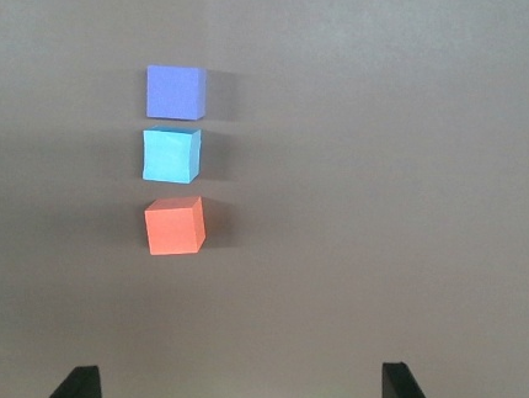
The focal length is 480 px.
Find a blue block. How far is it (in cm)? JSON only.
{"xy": [176, 88], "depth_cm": 56.1}
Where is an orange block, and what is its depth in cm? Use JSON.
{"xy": [174, 219], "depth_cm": 60.3}
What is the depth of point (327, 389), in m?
0.729
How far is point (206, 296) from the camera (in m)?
0.697
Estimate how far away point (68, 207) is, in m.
0.670
